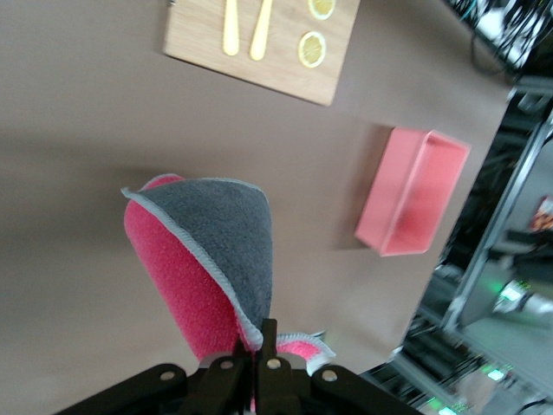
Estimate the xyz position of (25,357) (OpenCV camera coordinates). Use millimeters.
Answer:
(-384, 229, 510)

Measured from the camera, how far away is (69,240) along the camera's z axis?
0.49 metres

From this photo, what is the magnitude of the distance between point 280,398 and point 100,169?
1.551 ft

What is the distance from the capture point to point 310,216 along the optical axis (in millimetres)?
789

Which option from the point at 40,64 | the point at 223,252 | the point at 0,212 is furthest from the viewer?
the point at 0,212

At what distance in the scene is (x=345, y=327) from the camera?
1.09 m

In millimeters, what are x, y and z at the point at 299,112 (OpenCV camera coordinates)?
(45, -186, 658)

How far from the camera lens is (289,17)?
56.1 centimetres

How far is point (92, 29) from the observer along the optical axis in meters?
0.41

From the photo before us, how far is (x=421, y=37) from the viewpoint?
0.80 m

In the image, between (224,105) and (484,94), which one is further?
(484,94)

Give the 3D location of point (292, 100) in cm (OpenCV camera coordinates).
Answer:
(3.0, -20.3, 63.7)

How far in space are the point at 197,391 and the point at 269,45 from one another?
0.56m

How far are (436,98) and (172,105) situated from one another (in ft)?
2.46

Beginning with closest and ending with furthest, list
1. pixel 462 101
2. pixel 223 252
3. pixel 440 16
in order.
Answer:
pixel 223 252 < pixel 440 16 < pixel 462 101

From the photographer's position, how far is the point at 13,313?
476 millimetres

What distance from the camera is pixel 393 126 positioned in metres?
0.86

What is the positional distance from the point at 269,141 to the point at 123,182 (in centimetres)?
27.1

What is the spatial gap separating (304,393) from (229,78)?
52.0cm

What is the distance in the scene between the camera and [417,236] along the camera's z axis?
41.02 inches

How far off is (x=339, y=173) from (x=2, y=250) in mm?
635

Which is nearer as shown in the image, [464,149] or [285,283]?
[285,283]
